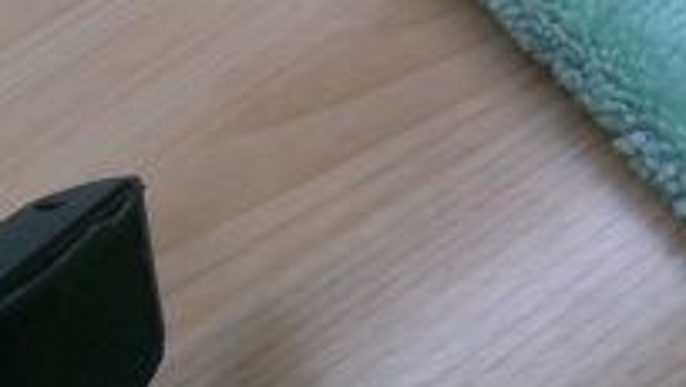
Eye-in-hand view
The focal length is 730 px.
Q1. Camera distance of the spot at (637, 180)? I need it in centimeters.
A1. Roughly 10.1 cm.

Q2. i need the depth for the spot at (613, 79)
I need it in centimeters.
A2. About 9.5 cm from the camera.

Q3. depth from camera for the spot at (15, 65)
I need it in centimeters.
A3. The camera is 15.1 cm from the spot at (15, 65).

